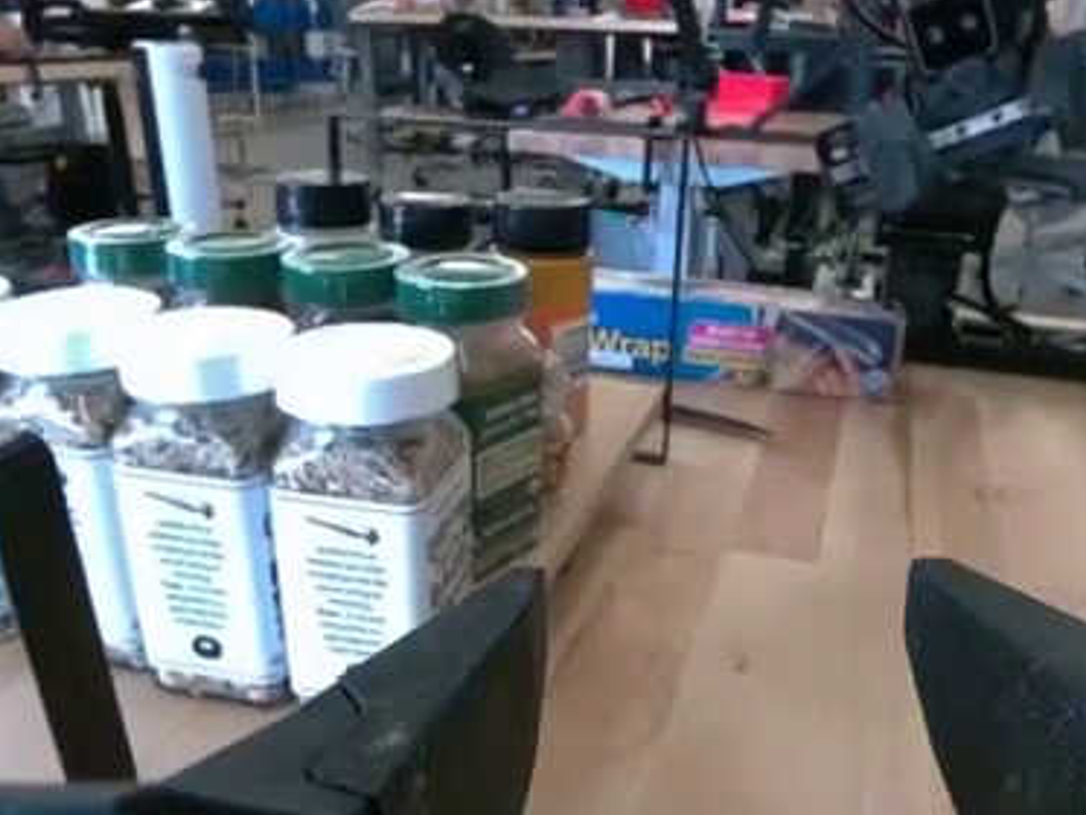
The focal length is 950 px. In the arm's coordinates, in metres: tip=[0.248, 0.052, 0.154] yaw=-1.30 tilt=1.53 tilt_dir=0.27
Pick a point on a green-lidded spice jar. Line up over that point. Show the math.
Green-lidded spice jar: at (461, 298)
Where the gripper would land: below the image
Error right in the image ~ -0.063 m
Error up in the image ~ 0.198 m
Image right, in the arm's axes = (cos(yaw), sin(yaw)) = (cos(-1.30), sin(-1.30)) = (0.267, -0.964)
Image up, in the arm's axes = (-sin(yaw), cos(yaw)) = (0.964, 0.267)
Move = error right * image right + error up * image up = -0.063 * (0.267, -0.964) + 0.198 * (0.964, 0.267) = (0.174, 0.114) m
Target = tip + move = (0.248, 0.052) + (0.174, 0.114) = (0.422, 0.166) m
Distance to move = sqrt(0.174**2 + 0.114**2) = 0.208 m
Lined up before moving (within 0.02 m)? 0.208 >= 0.02, so no
